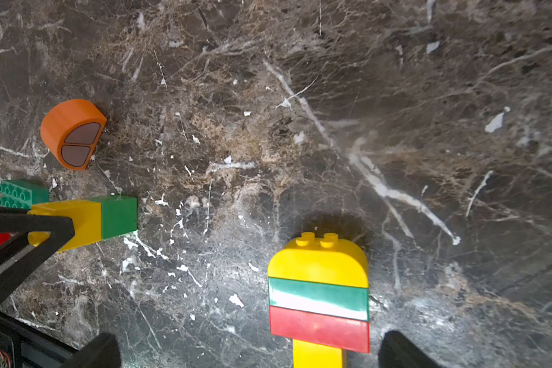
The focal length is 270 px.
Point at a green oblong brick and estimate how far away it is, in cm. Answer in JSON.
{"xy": [343, 301], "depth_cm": 16.7}
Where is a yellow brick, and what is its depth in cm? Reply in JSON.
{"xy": [319, 360], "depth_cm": 17.8}
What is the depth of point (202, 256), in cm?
24.6
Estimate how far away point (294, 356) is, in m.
0.185
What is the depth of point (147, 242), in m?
0.272
